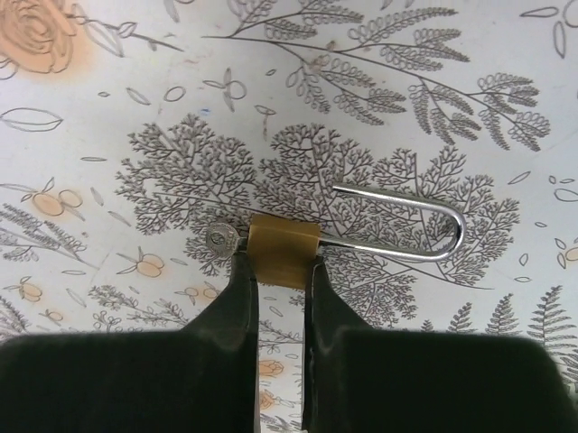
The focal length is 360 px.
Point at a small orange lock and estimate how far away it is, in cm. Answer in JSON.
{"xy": [282, 245], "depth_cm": 13.4}
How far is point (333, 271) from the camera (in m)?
0.156
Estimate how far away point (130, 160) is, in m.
0.127
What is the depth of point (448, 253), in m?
0.147
